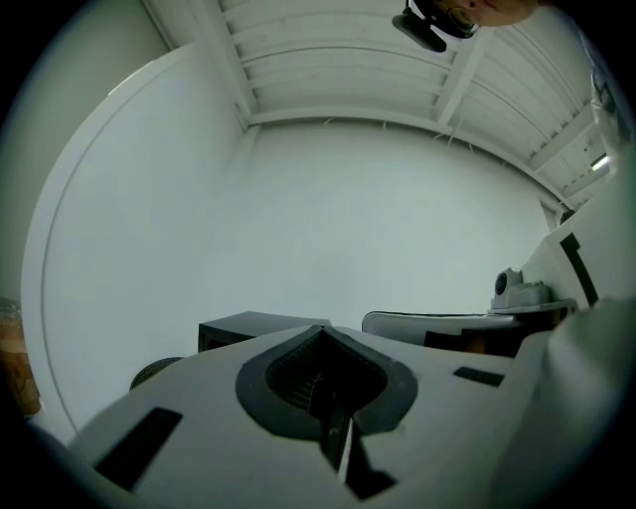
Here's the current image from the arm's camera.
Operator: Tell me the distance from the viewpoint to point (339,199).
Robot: 1.014m
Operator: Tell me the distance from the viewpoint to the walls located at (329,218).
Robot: 0.982m
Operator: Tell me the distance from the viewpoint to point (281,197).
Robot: 1.032m
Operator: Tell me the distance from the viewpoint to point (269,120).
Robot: 1.193m
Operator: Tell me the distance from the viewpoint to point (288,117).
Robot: 1.172m
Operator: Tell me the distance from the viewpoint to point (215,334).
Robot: 0.303m
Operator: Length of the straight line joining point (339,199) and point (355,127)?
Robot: 0.909m
